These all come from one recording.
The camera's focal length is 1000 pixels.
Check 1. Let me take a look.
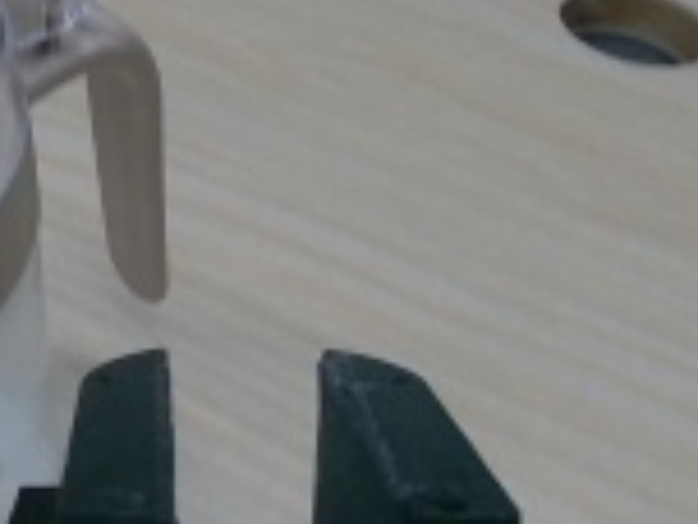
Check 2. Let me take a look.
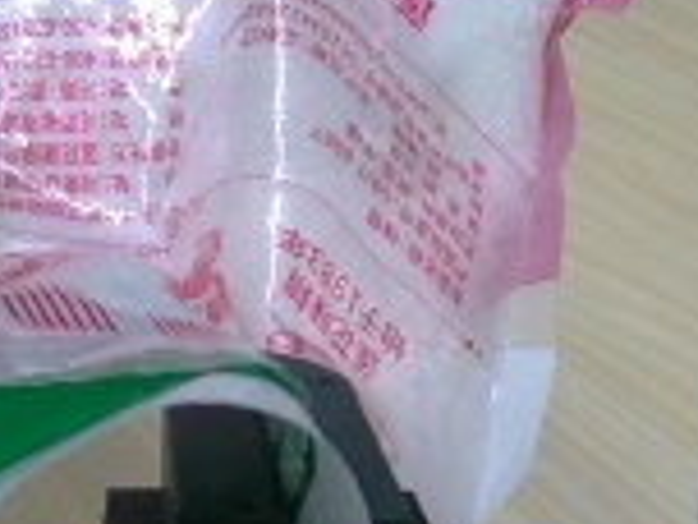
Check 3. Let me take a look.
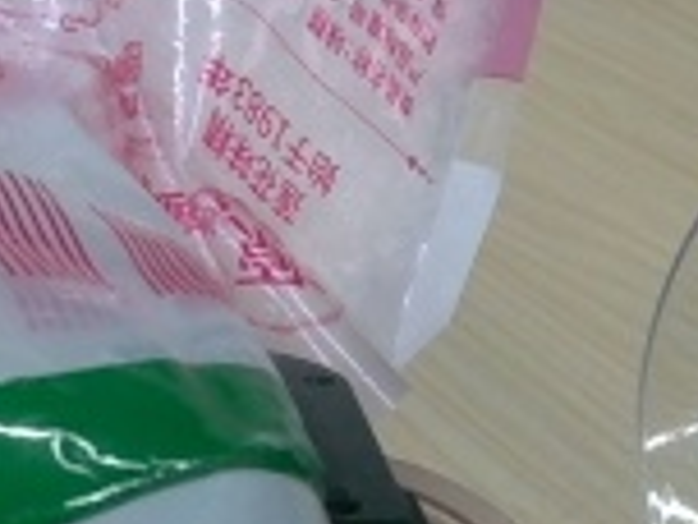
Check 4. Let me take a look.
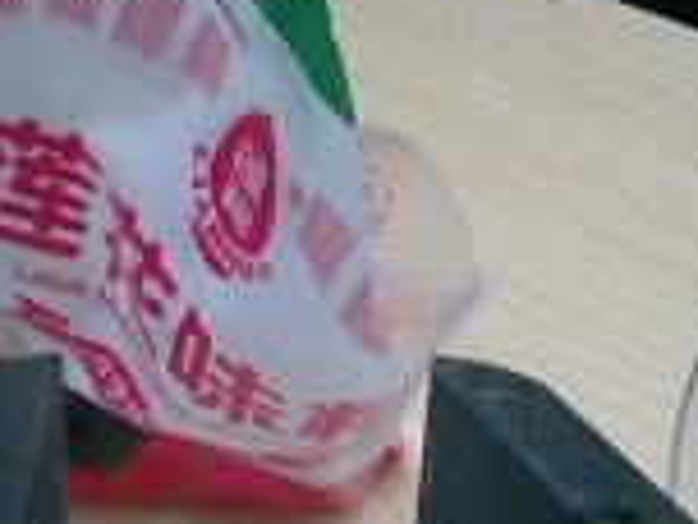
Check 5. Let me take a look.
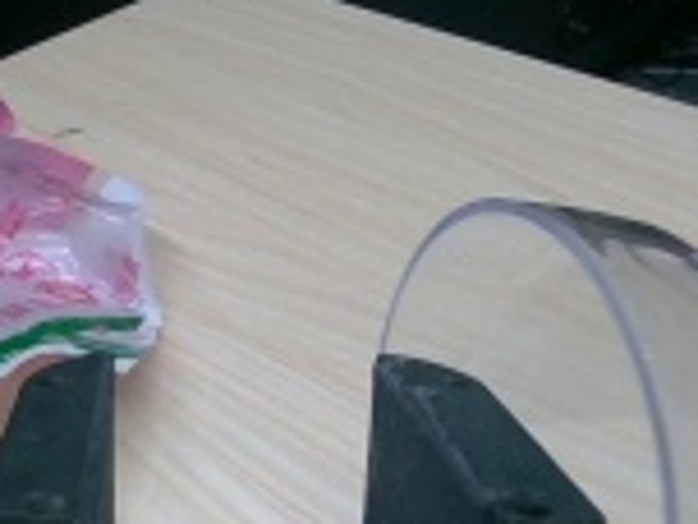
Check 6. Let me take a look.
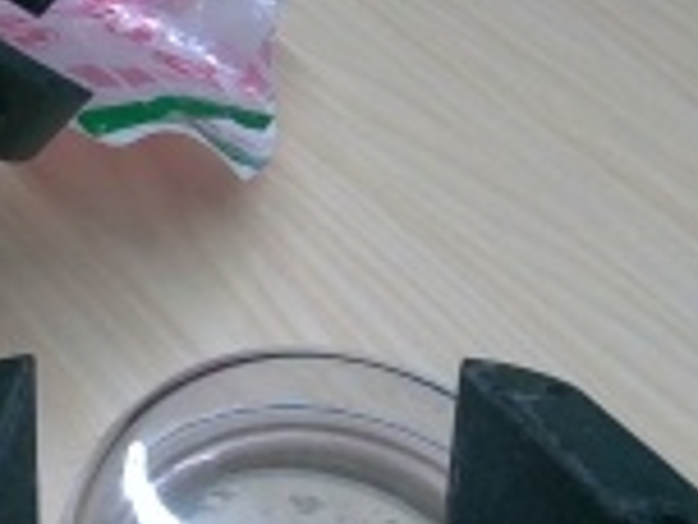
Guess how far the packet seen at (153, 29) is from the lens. roughly 31.8 cm
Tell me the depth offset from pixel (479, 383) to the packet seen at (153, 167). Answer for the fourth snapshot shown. roughly 8.0 cm
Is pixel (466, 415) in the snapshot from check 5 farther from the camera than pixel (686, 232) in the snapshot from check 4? nope
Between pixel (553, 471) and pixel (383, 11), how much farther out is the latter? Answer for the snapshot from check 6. roughly 36.2 cm
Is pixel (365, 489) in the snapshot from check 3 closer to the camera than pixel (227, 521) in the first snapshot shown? yep
